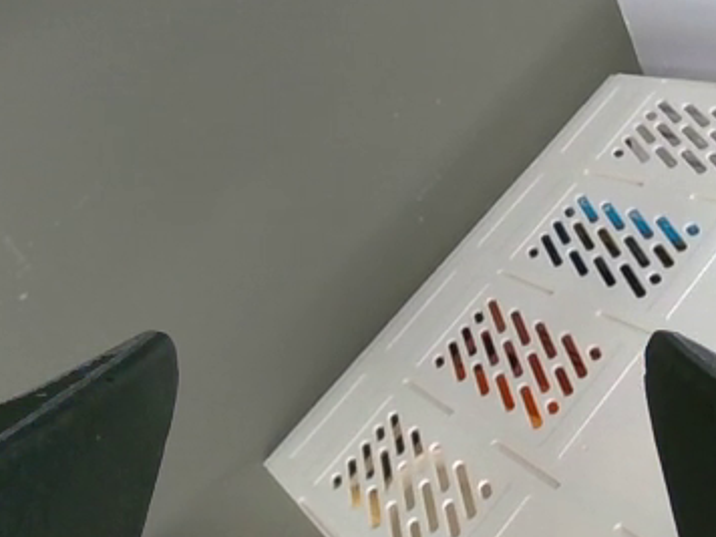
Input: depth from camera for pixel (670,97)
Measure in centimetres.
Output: As far as I can tell, pixel (670,97) is 45 centimeters from the camera.
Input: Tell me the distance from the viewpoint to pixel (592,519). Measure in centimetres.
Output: The camera is separated from pixel (592,519) by 31 centimeters.
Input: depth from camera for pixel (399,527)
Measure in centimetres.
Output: From the viewpoint of this photo, pixel (399,527) is 36 centimeters away.
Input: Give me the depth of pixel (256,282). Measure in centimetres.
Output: In this image, the depth of pixel (256,282) is roughly 42 centimeters.
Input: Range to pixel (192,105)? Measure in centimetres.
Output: Pixel (192,105) appears at a camera distance of 38 centimeters.
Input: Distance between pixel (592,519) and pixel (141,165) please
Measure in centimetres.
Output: Going straight from pixel (592,519) to pixel (141,165) covers 25 centimeters.
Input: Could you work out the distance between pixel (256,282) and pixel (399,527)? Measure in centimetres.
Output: The distance of pixel (256,282) from pixel (399,527) is about 14 centimeters.
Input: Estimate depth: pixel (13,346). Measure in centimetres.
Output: The image puts pixel (13,346) at a depth of 37 centimeters.
